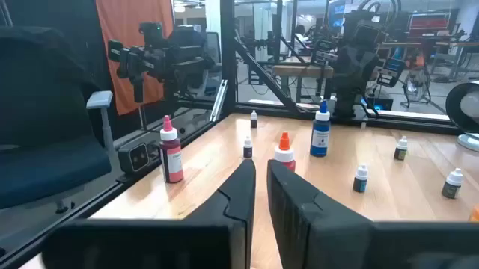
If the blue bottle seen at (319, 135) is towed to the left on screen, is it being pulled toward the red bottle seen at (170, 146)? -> Yes.
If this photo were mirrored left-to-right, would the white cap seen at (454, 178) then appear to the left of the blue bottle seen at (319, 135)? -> Yes.
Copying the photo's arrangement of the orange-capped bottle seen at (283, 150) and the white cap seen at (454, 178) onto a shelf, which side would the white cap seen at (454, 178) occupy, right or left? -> Right.
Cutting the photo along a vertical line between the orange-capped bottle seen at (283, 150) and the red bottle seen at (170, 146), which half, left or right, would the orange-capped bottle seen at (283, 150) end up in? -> Right.
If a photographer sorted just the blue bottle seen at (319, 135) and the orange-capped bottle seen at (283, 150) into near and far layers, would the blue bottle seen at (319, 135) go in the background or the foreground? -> The background.
